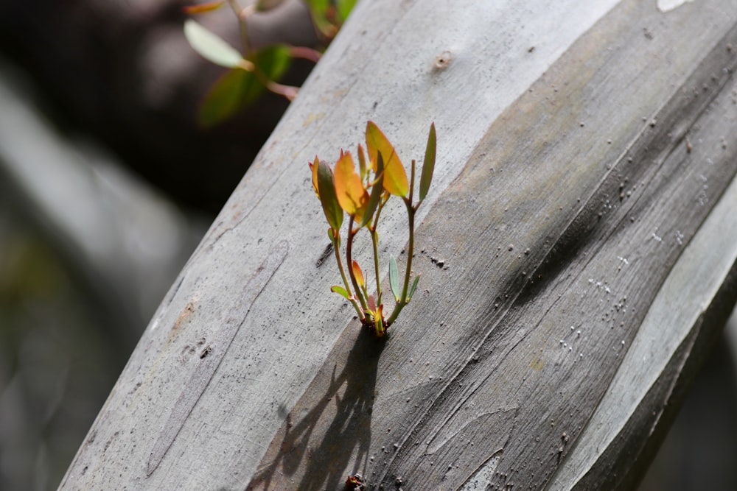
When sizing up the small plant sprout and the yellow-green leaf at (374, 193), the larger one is the small plant sprout.
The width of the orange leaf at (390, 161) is 0.5 in.
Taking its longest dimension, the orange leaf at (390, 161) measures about 1.4 in.
